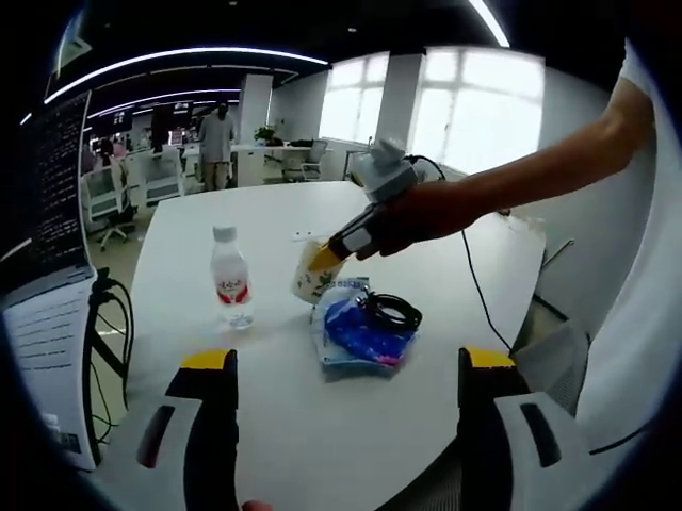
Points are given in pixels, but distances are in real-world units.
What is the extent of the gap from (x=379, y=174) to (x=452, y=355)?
12.70 inches

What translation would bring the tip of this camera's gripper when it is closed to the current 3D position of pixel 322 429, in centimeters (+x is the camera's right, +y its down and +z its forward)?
(-2.8, 16.6, 9.0)

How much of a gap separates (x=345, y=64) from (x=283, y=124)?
8.181 feet

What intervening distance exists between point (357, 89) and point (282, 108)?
2.829 m

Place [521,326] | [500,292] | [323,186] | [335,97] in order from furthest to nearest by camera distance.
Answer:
1. [335,97]
2. [323,186]
3. [500,292]
4. [521,326]

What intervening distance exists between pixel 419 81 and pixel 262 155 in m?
2.423

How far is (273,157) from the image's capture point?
163.60 inches

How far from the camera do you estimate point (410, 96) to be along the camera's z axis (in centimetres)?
245.0

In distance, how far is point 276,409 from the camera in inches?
8.94

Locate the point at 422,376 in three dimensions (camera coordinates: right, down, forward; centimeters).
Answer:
(11.7, 19.2, 30.2)

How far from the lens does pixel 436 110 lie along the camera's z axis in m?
2.299

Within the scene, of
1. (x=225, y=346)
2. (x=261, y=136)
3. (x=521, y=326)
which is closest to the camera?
(x=225, y=346)

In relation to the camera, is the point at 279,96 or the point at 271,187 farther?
the point at 279,96

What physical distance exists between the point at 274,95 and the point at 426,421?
289.72 inches

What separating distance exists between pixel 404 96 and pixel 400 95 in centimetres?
7.7

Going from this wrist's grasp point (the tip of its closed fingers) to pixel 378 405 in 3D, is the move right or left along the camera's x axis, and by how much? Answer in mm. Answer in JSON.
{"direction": "right", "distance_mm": 45}

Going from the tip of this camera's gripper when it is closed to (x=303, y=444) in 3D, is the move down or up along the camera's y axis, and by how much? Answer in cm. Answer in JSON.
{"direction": "down", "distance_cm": 17.5}

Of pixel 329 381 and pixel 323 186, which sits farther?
pixel 323 186

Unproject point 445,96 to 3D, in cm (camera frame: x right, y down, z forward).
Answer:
(123.4, -196.7, 213.3)

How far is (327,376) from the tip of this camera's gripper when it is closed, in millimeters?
205

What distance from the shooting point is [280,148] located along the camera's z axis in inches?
117.97

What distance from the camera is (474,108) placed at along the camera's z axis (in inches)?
75.37

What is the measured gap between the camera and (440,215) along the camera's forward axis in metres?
0.253

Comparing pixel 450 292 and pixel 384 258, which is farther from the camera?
pixel 384 258

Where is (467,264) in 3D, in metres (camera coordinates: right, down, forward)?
(0.376, 0.035, 0.640)

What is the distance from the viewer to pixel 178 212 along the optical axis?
0.670 m

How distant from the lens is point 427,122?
2.454 m
